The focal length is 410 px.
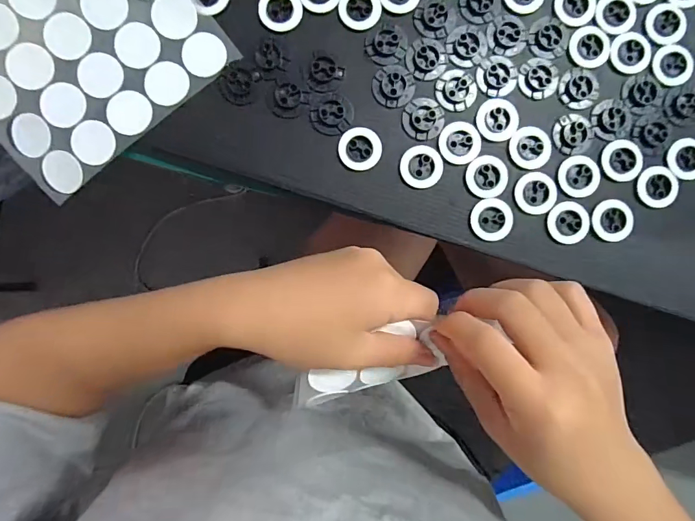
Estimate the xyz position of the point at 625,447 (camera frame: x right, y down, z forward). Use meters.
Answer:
(0.137, 0.091, 0.207)

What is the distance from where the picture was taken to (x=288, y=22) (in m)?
0.26

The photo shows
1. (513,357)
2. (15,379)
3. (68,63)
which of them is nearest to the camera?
(513,357)

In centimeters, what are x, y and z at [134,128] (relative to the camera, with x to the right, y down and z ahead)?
(-13.8, -8.6, 25.8)

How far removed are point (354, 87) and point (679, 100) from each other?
226 mm

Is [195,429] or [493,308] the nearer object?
[493,308]

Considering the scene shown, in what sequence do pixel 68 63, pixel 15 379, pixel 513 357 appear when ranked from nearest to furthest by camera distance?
pixel 513 357 → pixel 15 379 → pixel 68 63

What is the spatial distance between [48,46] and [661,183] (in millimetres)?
413

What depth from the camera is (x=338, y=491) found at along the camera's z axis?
0.24m

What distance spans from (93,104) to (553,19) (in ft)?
1.02

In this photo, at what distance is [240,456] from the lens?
0.793ft

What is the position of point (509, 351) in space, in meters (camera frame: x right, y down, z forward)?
(0.074, 0.041, 0.189)

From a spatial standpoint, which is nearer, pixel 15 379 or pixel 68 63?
pixel 15 379

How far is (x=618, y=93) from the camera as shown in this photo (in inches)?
10.74

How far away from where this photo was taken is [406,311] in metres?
0.21

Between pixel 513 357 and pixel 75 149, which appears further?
pixel 75 149

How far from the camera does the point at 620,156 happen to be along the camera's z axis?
27.3 centimetres

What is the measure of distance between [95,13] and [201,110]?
8.6cm

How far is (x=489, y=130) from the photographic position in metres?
0.27

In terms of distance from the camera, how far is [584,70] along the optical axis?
26.9 cm

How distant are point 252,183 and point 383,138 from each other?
3.67 inches

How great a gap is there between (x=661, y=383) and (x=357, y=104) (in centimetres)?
99.9

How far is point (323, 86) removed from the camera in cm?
25.9
